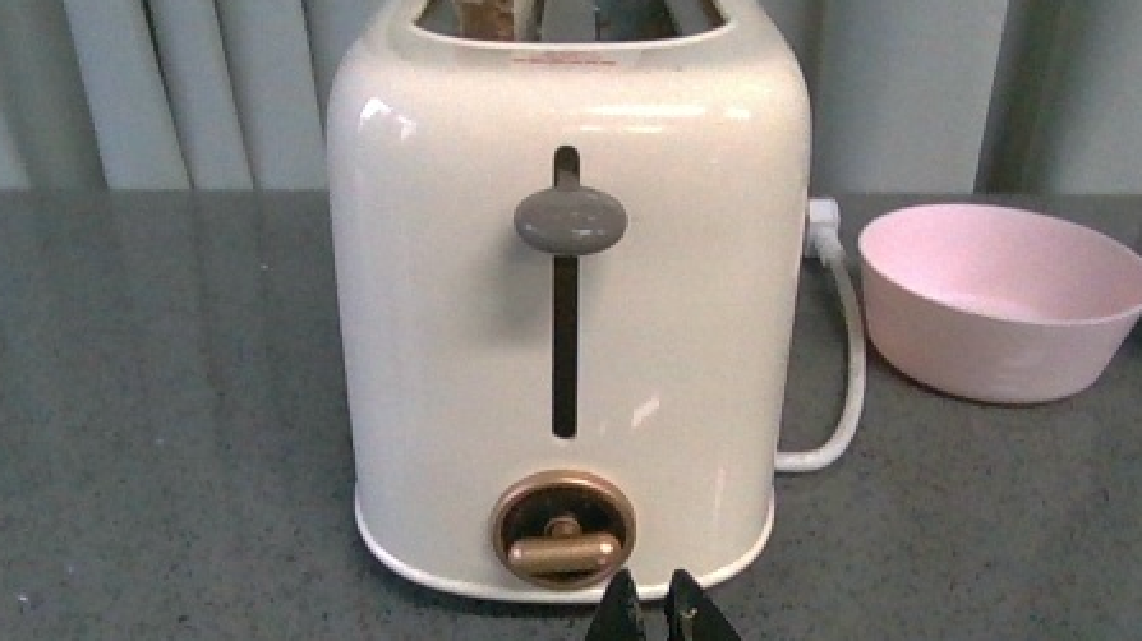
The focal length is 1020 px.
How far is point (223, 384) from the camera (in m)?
0.43
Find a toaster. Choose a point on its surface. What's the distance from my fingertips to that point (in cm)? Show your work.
Where the fingertips would meet: pixel (641, 557), depth ≈ 10.2 cm
Toaster: pixel (571, 205), depth ≈ 21.9 cm
Ahead = object depth - fingertip depth = 21.9 - 10.2 = 11.7 cm
Right of the fingertips ≈ -0.3 cm
Down from the fingertips ≈ -5.4 cm
Straight-line distance = √(ahead² + right² + down²) = √(11.7² + (-0.3)² + (-5.4)²) = 12.9 cm
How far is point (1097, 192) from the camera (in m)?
0.62
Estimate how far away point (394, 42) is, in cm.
26.2
